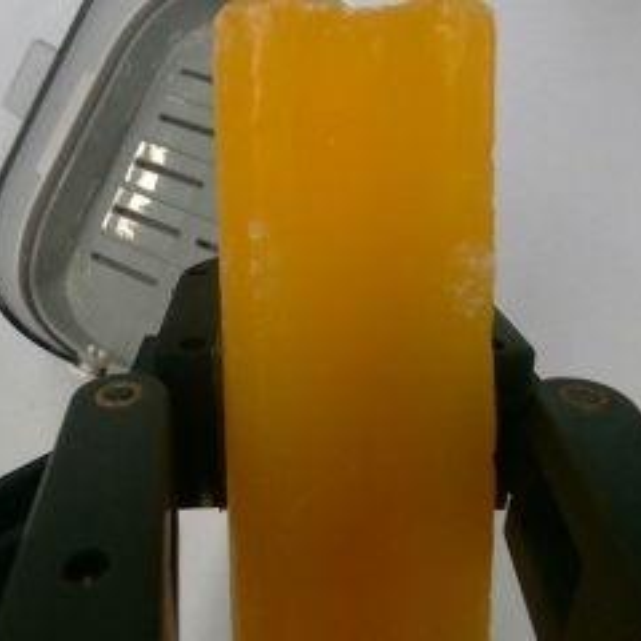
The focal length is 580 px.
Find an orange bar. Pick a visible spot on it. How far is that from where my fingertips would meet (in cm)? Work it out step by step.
Where the fingertips would meet: pixel (332, 331), depth ≈ 11.2 cm
Orange bar: pixel (356, 86), depth ≈ 6.9 cm
Ahead = object depth − fingertip depth = 6.9 − 11.2 = -4.3 cm
Right of the fingertips ≈ -0.1 cm
Down from the fingertips ≈ -3.0 cm
Distance = √(ahead² + right² + down²) = √((-4.3)² + (-0.1)² + (-3.0)²) = 5.2 cm
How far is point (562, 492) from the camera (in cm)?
6.6
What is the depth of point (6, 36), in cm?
21.6
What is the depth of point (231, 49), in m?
0.070
